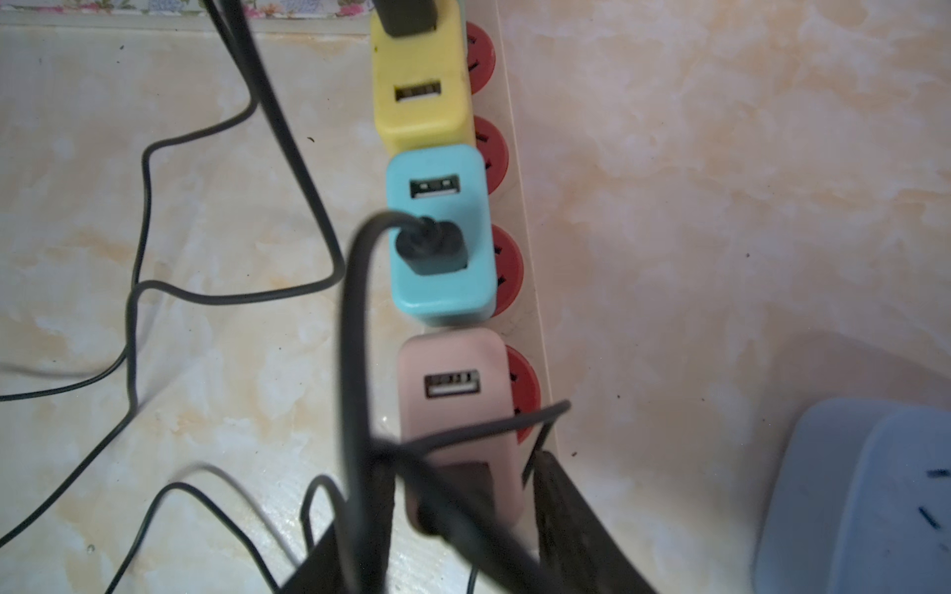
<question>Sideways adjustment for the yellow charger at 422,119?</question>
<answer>Left by 1.2 cm</answer>
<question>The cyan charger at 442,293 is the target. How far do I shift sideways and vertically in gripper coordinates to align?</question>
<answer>Left by 0.6 cm, up by 5.1 cm</answer>
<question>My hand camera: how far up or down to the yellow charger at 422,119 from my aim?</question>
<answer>Up by 8.5 cm</answer>
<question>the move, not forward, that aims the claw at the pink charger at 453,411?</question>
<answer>Left by 0.3 cm, up by 3.1 cm</answer>
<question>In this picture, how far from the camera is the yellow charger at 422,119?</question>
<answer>8.9 cm</answer>
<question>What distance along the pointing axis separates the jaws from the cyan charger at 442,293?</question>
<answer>0.8 cm</answer>
